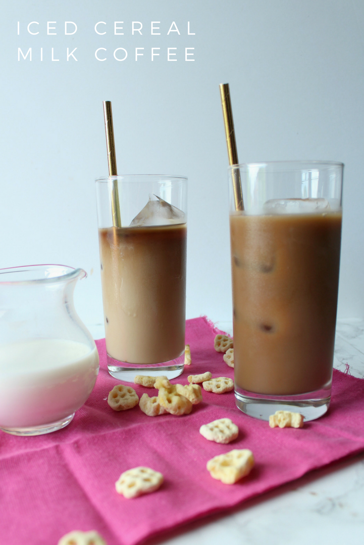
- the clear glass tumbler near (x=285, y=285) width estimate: 59 mm
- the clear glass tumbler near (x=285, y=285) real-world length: 144 mm
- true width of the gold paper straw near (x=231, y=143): 5 mm
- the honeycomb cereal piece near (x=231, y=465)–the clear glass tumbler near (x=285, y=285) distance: 107 mm
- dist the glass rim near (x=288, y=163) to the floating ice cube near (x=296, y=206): 24 mm
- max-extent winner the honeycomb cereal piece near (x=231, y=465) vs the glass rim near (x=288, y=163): The glass rim
